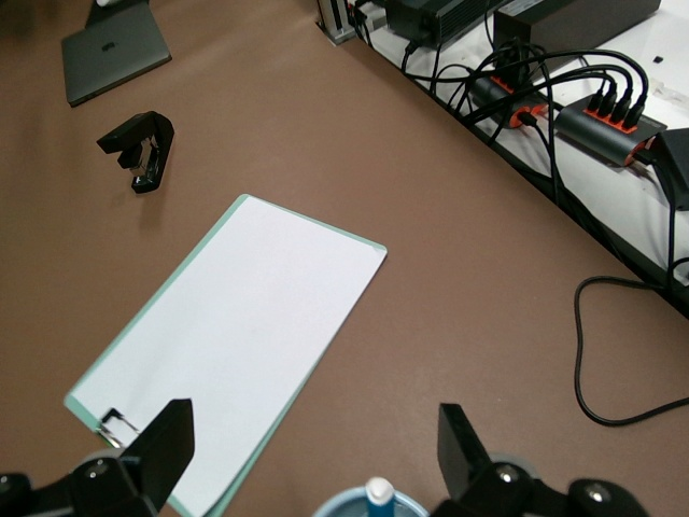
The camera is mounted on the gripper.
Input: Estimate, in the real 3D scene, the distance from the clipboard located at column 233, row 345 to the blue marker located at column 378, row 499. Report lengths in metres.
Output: The vector from the clipboard located at column 233, row 345 to the blue marker located at column 378, row 499 has a length of 0.249 metres.
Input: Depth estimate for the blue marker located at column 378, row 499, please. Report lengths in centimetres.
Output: The z-distance from the camera to the blue marker located at column 378, row 499 is 21.8 centimetres.
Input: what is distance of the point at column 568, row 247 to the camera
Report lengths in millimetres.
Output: The depth of the point at column 568, row 247 is 406 millimetres.
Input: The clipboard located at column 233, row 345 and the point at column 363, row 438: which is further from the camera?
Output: Of the clipboard located at column 233, row 345 and the point at column 363, row 438, the more remote from the camera is the clipboard located at column 233, row 345.
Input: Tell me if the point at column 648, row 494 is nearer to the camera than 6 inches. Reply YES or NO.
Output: NO
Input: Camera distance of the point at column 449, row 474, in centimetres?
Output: The point at column 449, row 474 appears at a camera distance of 13.1 centimetres.
